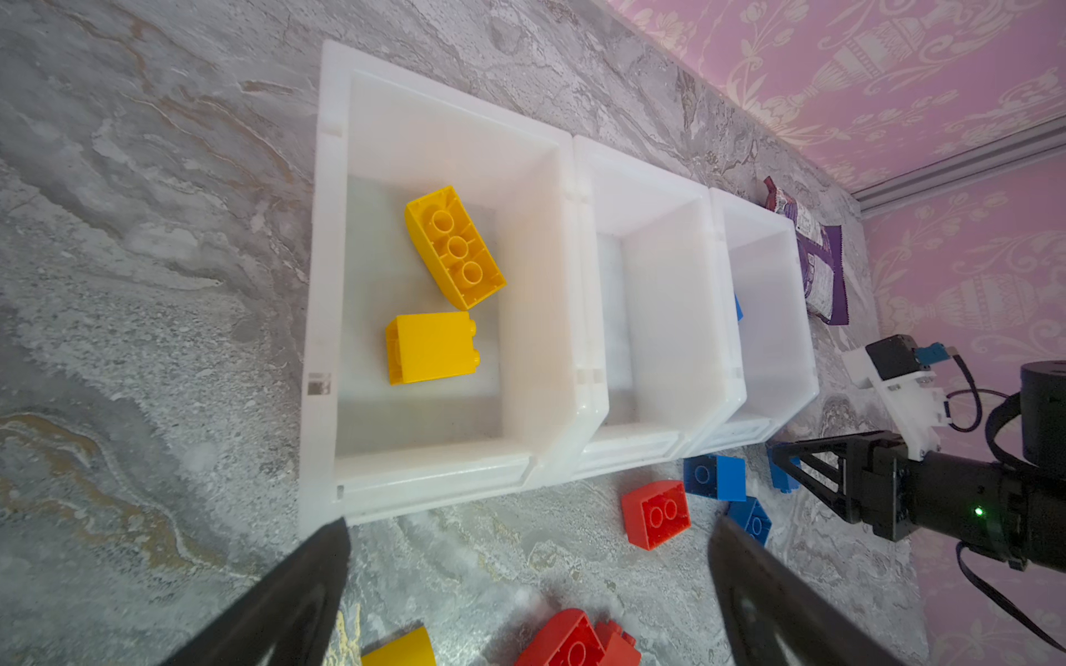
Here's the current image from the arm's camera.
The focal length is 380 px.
(1) Counting pixel columns from the left edge, does the red lego at (657, 505) sit in a lower-numbered column than the yellow lego at (449, 243)?
Solution: no
(2) Suppose the red lego at (657, 505) and the yellow lego at (449, 243) swapped spots. In the image, which side of the yellow lego at (449, 243) would the red lego at (657, 505) then be on: left or right?
Solution: left
